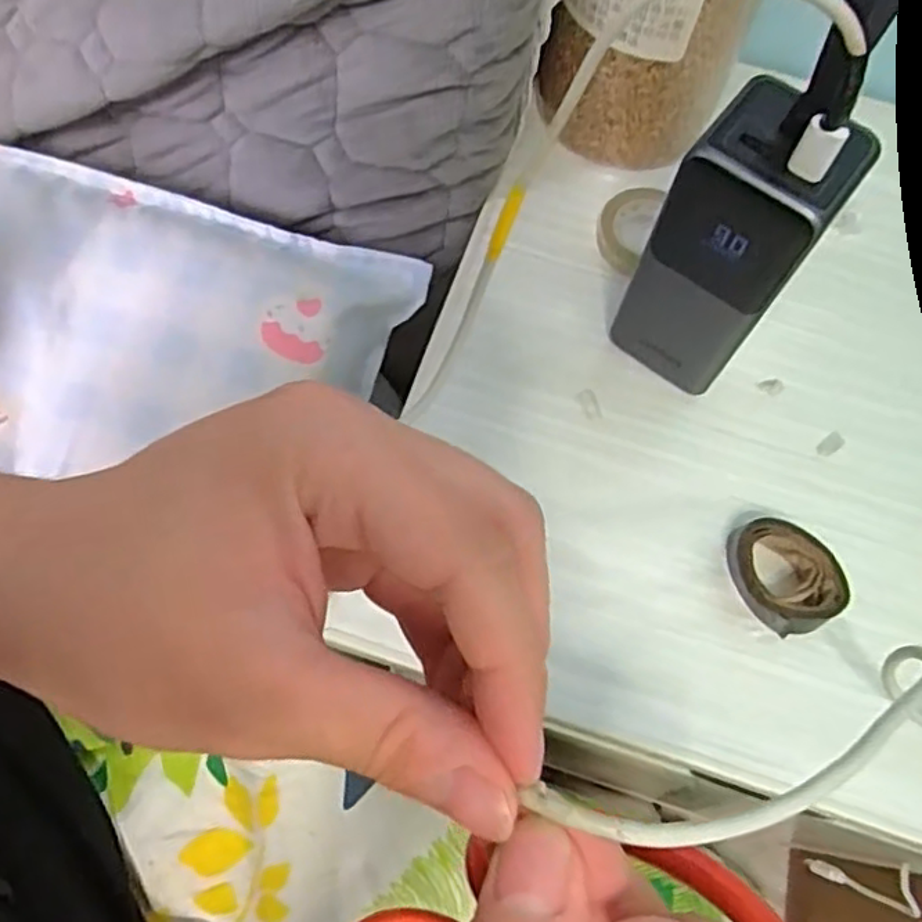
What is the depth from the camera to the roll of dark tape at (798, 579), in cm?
33.7
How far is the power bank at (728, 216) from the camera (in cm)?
32.6
